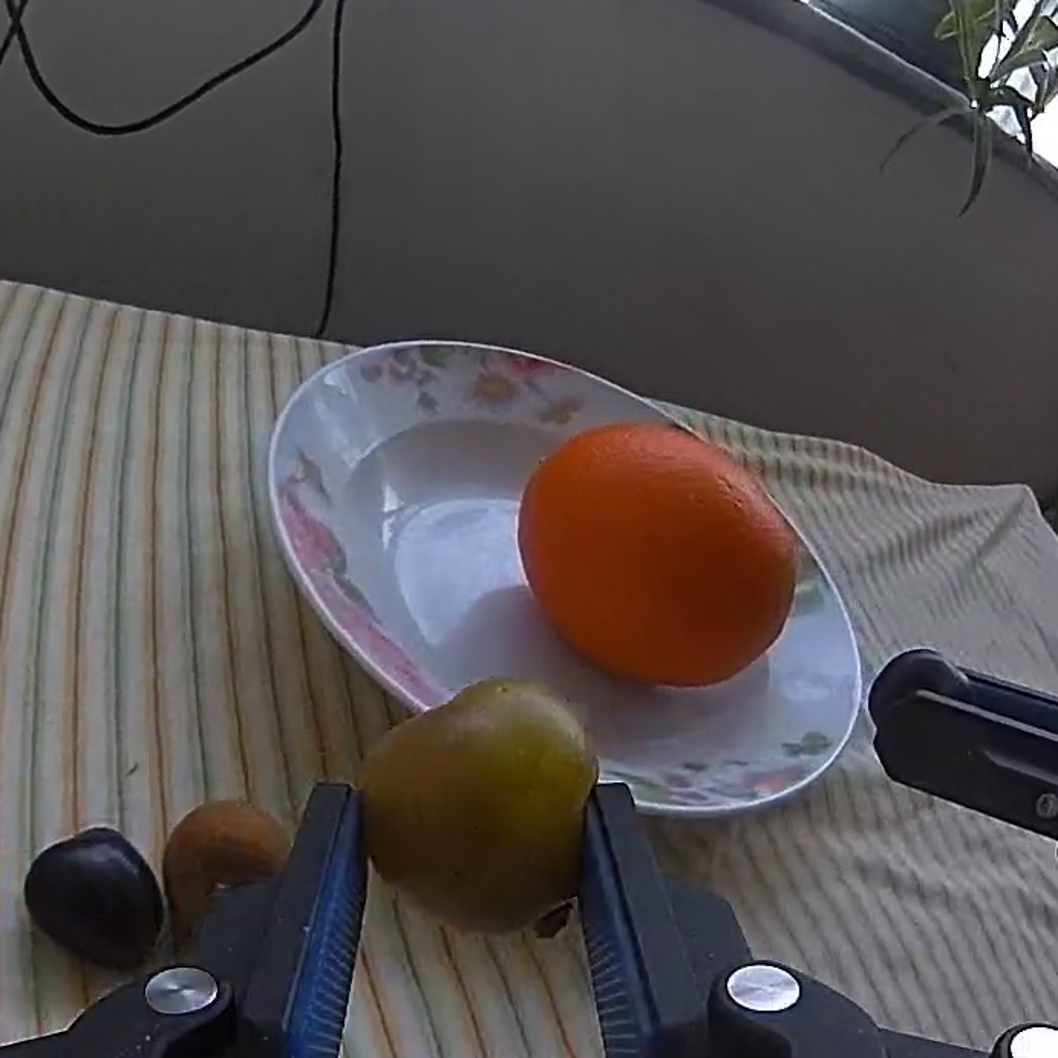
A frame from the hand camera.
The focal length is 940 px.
[request] Suppose the flowered plate near (336, 532) gets nudged to the right in the picture; would it end up more centred?
[reply] yes
[request] To push the dark plum off the farther of the photo's left and right edges, which side of it do I poke, right or left?
[reply] left
[request] Does the green-yellow pear miss out on being the less distant of it and the big orange near (656, 556) from the lens?
[reply] no
[request] If a robot misplaced the dark plum onto the green-yellow pear's location, which direction in the image fixes it, right or left?
[reply] left
[request] Rotate this image 180 degrees: would the dark plum then appear higher than the big orange near (656, 556)?
[reply] yes
[request] Poking the big orange near (656, 556) so it drifts toward the brown fruit near (224, 855): left or right side, as the camera sees it?
[reply] right
